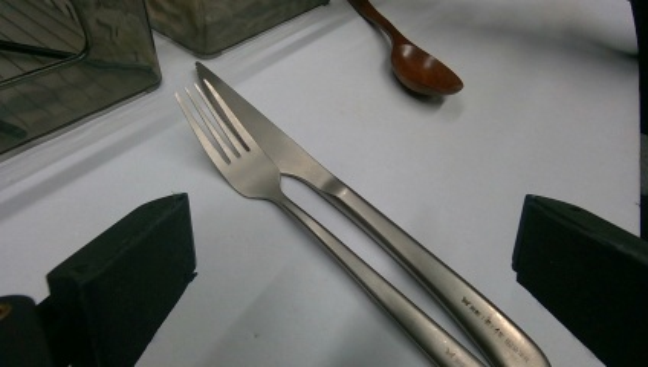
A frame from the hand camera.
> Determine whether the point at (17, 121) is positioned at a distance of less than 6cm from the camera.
No.
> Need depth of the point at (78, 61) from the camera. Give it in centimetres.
It's roughly 15.1cm from the lens.
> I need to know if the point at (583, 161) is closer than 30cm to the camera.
Yes.
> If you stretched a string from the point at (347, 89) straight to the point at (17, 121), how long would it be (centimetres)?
It's about 17.2cm.
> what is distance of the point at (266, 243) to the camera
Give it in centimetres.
Roughly 14.2cm.
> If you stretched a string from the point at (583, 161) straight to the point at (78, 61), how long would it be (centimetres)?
Somewhere around 28.7cm.
